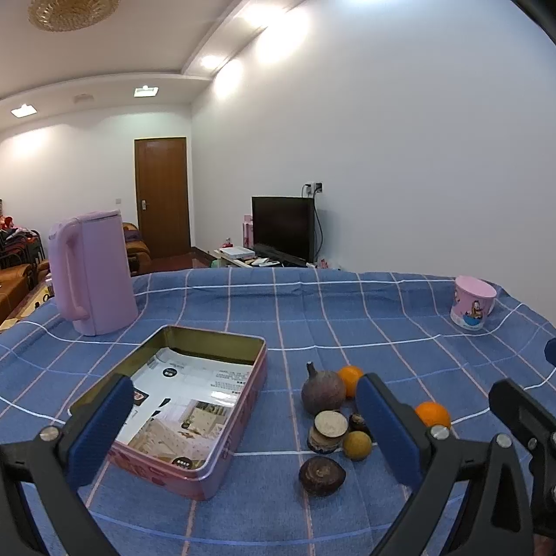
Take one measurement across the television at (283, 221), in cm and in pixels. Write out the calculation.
Real span ≈ 42.6 cm
Edge pixels: (283, 196), (283, 252)
Apparent span = 252 - 196 = 56 px
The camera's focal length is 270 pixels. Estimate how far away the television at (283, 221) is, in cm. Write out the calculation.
Depth = focal length · real span / apparent span = 270 · 42.6 / 56 = 205.4 cm
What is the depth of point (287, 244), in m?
1.952
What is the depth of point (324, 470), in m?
0.174
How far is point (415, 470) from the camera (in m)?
0.054
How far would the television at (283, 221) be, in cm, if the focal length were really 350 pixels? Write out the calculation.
Depth = focal length · real span / apparent span = 350 · 42.6 / 56 = 266.2 cm
